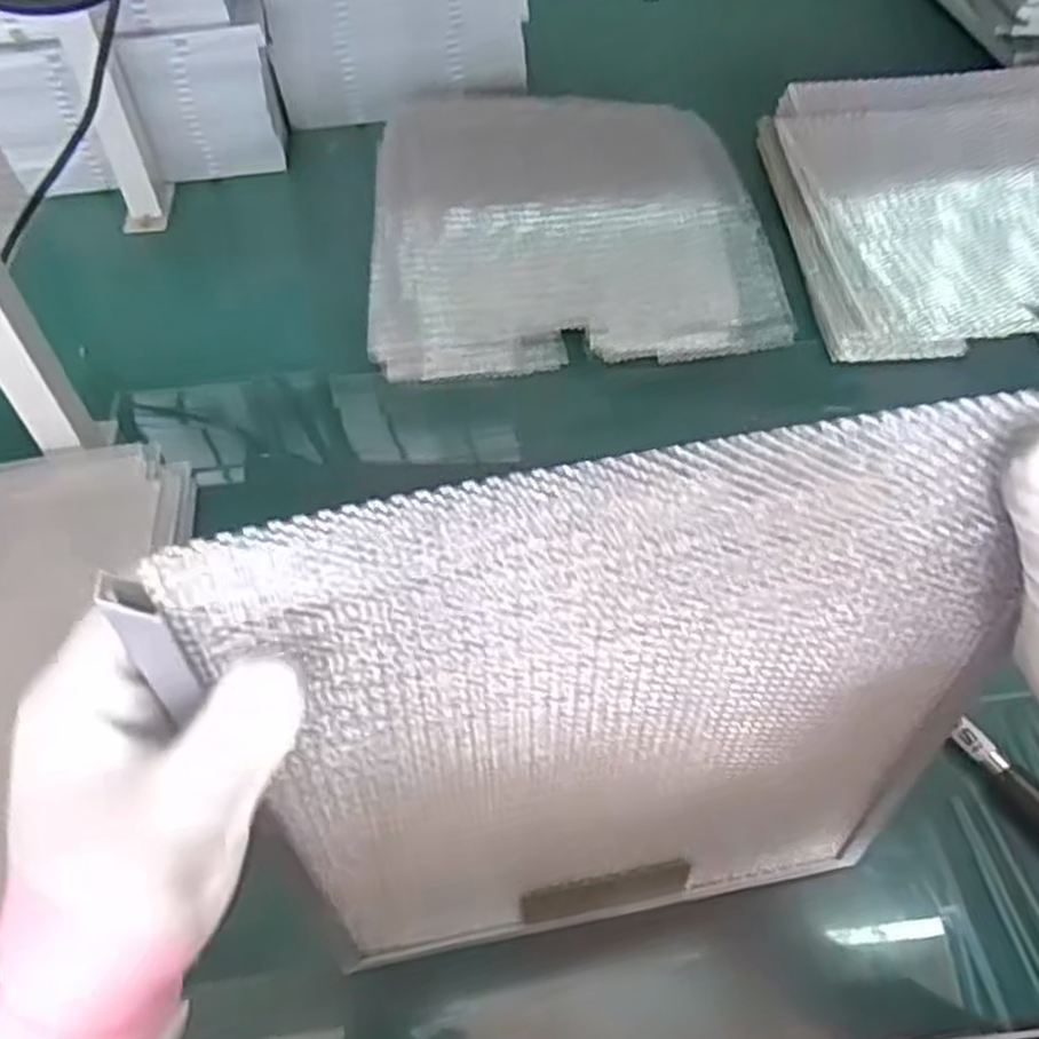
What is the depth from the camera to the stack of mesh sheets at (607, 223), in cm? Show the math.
Edge pixels: (369, 276), (773, 252)
Physical size across the view ≈ 34.4 cm
Size in pixels = √((773 − 369)² + (276 − 252)²) = 405 px
Focal length ≈ 900 px
Depth = focal length × physical size ÷ size in pixels = 900 × 34.4 ÷ 405 = 76.4 cm
